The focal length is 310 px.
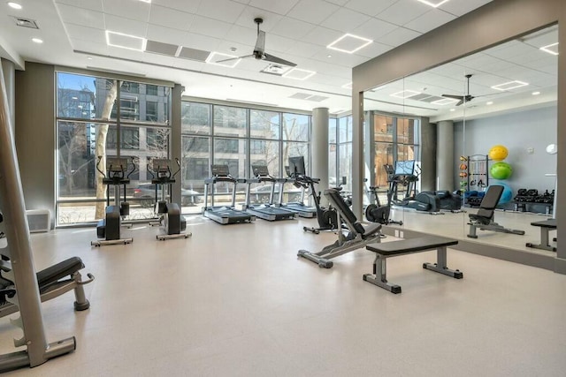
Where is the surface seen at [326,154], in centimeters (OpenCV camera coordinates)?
(161, -124, 1141)

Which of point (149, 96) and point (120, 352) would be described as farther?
point (149, 96)

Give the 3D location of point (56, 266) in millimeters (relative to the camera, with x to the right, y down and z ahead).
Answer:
(-1988, 682, 2717)

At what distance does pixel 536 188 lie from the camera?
6473mm

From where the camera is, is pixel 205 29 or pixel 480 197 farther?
pixel 480 197

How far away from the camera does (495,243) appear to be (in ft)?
16.0

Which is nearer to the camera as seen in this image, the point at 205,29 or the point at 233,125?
the point at 205,29

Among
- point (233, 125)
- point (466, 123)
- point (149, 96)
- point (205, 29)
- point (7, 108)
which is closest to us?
point (7, 108)

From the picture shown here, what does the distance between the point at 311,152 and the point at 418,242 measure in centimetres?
838

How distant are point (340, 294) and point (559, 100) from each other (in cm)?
372

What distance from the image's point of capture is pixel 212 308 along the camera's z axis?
9.36ft

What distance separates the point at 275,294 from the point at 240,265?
1166 mm

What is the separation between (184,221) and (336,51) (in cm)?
468

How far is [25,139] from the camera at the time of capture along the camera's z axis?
22.6 feet

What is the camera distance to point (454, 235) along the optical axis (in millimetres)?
5652

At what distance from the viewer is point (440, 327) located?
250cm

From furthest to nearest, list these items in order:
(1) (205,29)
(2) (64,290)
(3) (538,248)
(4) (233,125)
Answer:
(4) (233,125) > (1) (205,29) > (3) (538,248) > (2) (64,290)

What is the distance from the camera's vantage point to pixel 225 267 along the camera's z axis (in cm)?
412

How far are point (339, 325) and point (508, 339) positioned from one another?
1246 mm

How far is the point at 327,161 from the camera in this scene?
11469 mm

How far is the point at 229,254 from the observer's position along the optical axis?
4.85m

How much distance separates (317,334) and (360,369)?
493mm

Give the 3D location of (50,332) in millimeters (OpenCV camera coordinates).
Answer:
(-1837, 1140, 2453)
